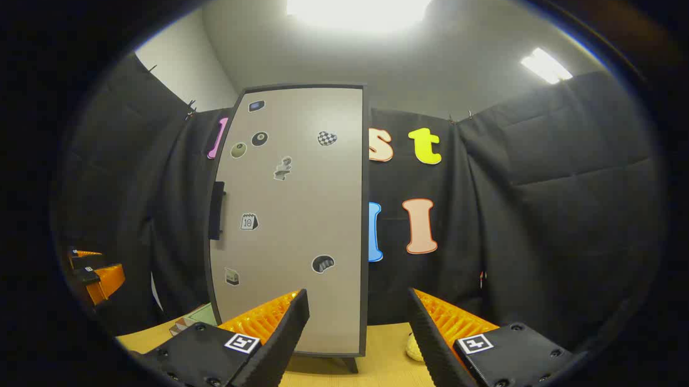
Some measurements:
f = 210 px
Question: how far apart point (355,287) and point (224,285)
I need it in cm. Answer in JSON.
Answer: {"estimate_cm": 29.9}

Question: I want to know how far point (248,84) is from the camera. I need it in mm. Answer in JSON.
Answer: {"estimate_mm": 2052}

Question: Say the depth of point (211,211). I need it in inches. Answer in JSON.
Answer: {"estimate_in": 15.1}

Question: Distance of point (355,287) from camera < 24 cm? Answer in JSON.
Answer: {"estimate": false}

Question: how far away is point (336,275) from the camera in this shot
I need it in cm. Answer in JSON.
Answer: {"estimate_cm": 37.1}

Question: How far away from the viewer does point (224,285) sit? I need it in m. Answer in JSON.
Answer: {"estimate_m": 0.349}

